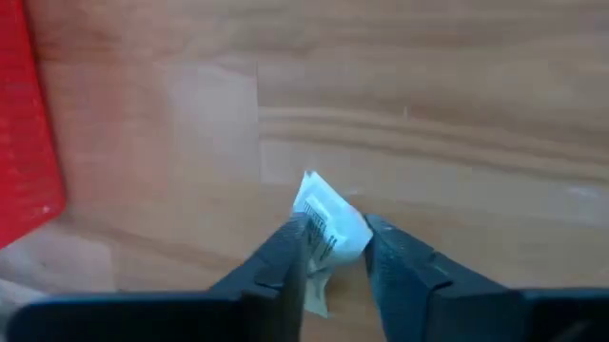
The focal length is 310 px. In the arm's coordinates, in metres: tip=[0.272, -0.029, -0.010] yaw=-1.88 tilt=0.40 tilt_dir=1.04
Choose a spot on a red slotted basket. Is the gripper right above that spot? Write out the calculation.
Red slotted basket: pixel (32, 196)
Where the gripper would land: (337, 224)
Error right in the picture ≈ -0.131 m
Error up in the picture ≈ 0.000 m
Picture right, in the arm's axes = (cos(yaw), sin(yaw)) = (cos(-1.88), sin(-1.88)) = (-0.304, -0.953)
Picture up, in the arm's axes = (-sin(yaw), cos(yaw)) = (0.953, -0.304)
Move = error right * picture right + error up * picture up = -0.131 * (-0.304, -0.953) + 0.000 * (0.953, -0.304) = (0.040, 0.125) m
New position = tip + move = (0.272, -0.029) + (0.040, 0.125) = (0.312, 0.096) m
Distance to move = sqrt(0.040^2 + 0.125^2) = 0.131 m
Lined up (within 0.02 m)? 0.131 >= 0.02, so no
